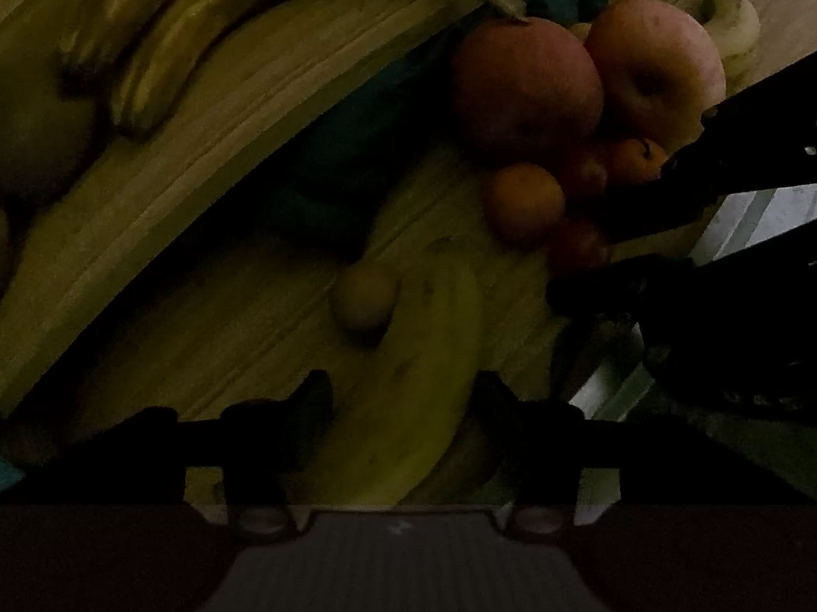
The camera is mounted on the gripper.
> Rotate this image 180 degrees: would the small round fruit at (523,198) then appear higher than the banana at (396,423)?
no
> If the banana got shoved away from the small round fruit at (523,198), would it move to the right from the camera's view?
no
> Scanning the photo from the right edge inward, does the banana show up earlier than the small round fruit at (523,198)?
no
